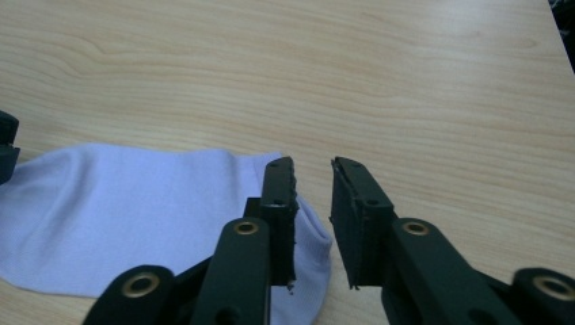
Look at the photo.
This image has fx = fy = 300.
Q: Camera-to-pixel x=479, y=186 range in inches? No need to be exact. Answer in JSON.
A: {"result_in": 6}
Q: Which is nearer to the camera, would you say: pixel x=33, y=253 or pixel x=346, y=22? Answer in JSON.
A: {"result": "pixel x=33, y=253"}
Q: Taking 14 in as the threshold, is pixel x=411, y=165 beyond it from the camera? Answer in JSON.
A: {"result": false}
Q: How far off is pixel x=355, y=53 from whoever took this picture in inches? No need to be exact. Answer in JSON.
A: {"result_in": 9}
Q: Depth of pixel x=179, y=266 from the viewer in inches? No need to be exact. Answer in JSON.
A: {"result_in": 5}
